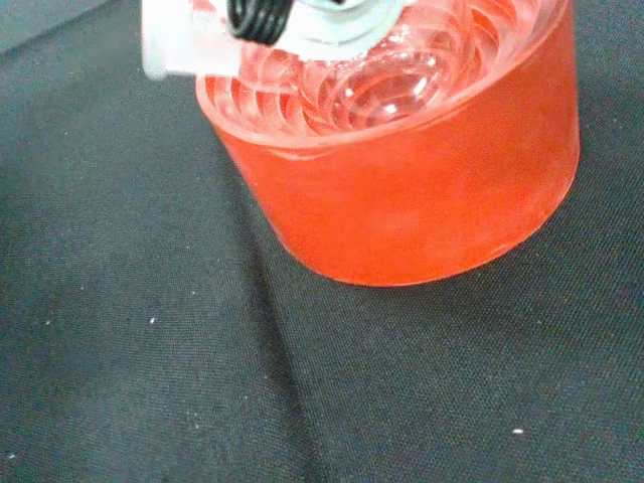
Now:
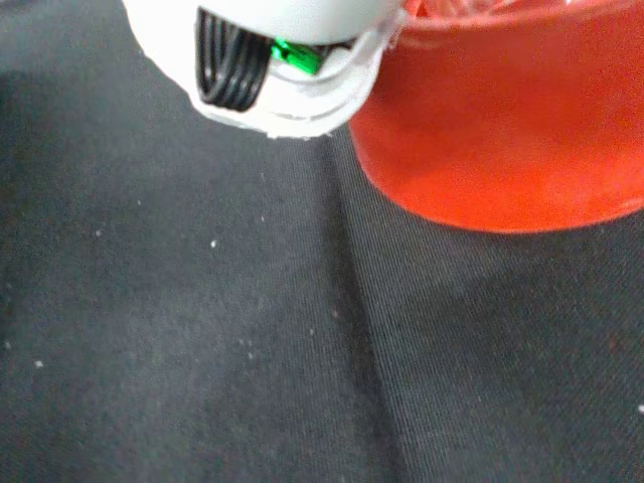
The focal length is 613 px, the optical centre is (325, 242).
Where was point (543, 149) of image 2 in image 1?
[415, 221]
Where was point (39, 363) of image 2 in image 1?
[12, 455]
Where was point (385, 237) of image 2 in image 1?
[304, 299]
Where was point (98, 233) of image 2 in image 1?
[48, 322]
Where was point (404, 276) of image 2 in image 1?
[321, 334]
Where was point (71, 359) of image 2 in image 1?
[39, 448]
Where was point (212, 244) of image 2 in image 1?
[152, 321]
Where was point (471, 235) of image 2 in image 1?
[374, 290]
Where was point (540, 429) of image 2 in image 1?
[437, 459]
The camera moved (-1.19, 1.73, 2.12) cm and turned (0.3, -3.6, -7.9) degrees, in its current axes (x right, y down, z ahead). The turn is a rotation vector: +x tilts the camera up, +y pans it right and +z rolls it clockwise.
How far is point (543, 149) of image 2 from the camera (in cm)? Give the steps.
Same point in image 1: (415, 221)
Lens distortion: small
Without the rotation = (415, 221) rotated by (-0.3, 3.6, 7.9) degrees = (456, 239)
Disparity in y = 239 - 149 = 90 px
Pixels from centre = 239 - 242 = -3 px
Depth = (focal length * move down - pixels from centre * move ahead) / disparity = (613 * 1.73 - (-3) * 2.12) / 90 = (1060.49 - (-6.36)) / 90 = 1066.85 / 90 = 11.9 cm
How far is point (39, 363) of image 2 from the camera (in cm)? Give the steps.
Same point in image 1: (12, 455)
Lens distortion: small
Without the rotation = (12, 455) rotated by (-0.3, 3.6, 7.9) degrees = (33, 411)
Disparity in y = 411 - 363 = 48 px
Pixels from centre = 411 - 242 = 169 px
Depth = (focal length * move down - pixels from centre * move ahead) / disparity = (613 * 1.73 - 169 * 2.12) / 48 = (1060.49 - 358.28) / 48 = 702.21 / 48 = 14.6 cm
